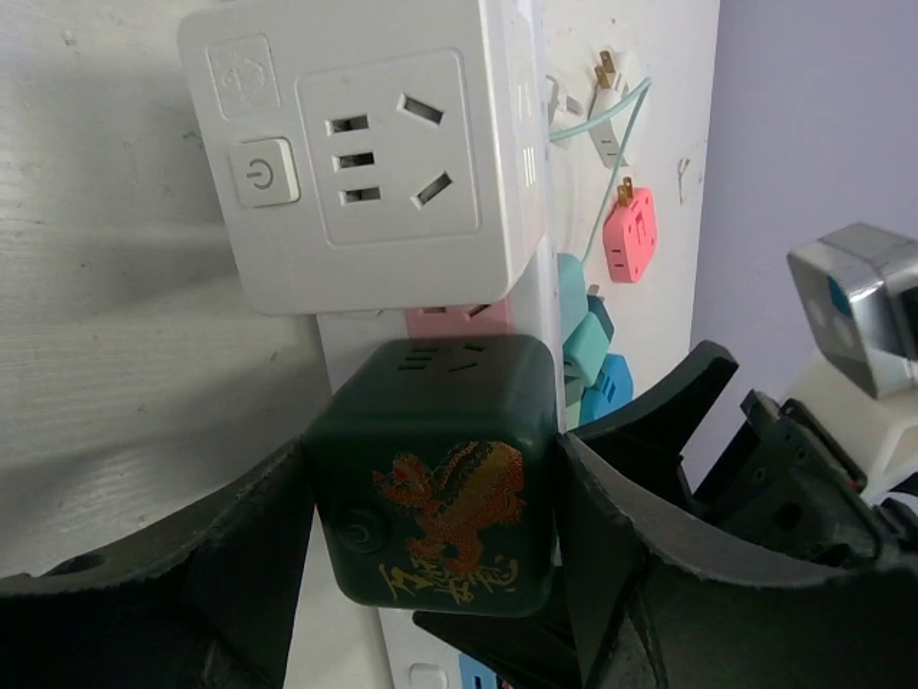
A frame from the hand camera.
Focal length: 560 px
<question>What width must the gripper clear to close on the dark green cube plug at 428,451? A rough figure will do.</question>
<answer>2 inches</answer>
